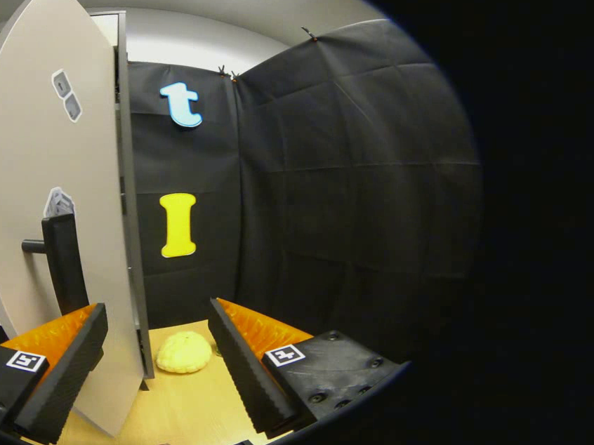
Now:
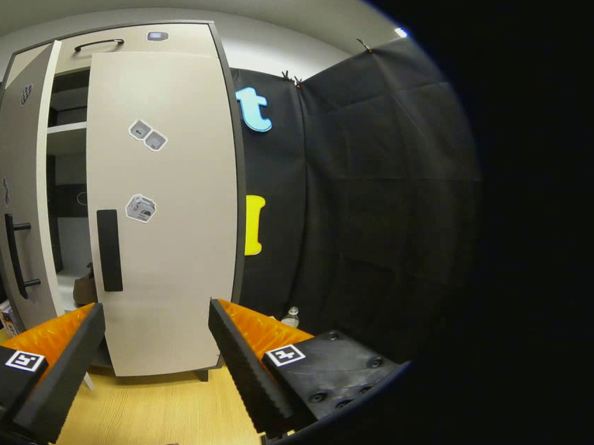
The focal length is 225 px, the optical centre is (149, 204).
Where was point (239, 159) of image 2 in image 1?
[123, 151]
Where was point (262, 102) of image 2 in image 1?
[192, 97]
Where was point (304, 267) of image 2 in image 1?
[245, 264]
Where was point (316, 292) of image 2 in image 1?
[261, 291]
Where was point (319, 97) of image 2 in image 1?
[255, 90]
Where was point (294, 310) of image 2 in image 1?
hidden
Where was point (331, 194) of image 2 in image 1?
[268, 188]
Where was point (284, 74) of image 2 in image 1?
[220, 69]
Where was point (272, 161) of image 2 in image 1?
[201, 157]
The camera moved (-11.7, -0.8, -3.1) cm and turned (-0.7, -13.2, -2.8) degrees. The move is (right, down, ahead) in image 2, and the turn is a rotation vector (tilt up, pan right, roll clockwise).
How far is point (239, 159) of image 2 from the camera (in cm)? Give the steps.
Same point in image 1: (123, 151)
Lens distortion: too large to triangulate
Estimated depth ≈ 37.5 cm
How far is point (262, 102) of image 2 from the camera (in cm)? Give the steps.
Same point in image 1: (192, 97)
Lens distortion: too large to triangulate
Estimated depth ≈ 100.1 cm
